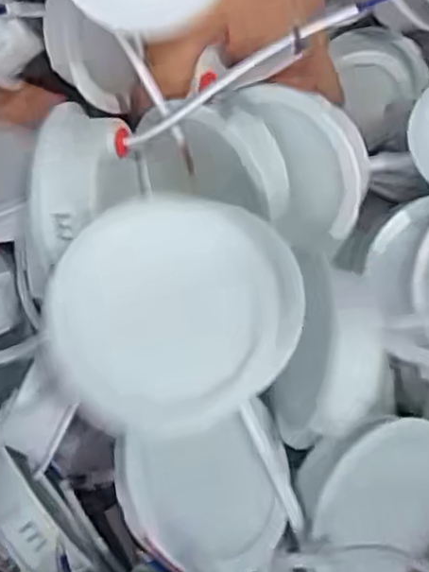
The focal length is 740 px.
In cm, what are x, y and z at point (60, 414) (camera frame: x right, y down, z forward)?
(-5.6, 4.6, 27.7)

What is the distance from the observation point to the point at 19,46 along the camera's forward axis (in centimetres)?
27.2

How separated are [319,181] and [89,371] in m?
0.12

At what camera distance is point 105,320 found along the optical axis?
228 mm

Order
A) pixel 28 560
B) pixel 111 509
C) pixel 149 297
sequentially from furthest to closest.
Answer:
pixel 111 509
pixel 28 560
pixel 149 297

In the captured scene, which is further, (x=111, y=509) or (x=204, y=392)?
(x=111, y=509)

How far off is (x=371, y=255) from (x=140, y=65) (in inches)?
4.82

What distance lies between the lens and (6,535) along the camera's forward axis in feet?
0.97

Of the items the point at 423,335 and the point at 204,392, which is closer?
the point at 204,392

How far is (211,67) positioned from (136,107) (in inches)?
1.44

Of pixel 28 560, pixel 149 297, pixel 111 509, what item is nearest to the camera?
pixel 149 297

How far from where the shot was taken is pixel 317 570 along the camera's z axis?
0.29m

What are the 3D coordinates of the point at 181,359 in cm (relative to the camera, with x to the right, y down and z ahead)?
(-1.0, 2.2, 23.0)

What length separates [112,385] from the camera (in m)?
0.23

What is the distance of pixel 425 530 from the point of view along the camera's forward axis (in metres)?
0.32

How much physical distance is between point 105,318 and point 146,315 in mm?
13

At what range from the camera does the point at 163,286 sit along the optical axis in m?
0.23

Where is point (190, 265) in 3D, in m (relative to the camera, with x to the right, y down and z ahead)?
(-0.008, -0.007, 0.232)

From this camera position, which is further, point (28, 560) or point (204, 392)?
point (28, 560)

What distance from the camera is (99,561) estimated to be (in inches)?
13.80

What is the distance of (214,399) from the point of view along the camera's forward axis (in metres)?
0.23

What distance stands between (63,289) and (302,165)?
11.5 centimetres

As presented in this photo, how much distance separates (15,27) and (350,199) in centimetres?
14.4
